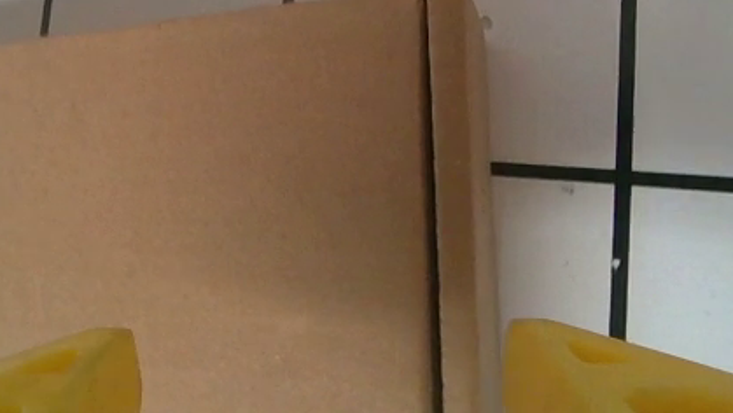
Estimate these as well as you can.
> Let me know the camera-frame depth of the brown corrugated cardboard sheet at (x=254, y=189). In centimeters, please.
15.1 cm.
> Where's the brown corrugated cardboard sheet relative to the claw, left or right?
Left.
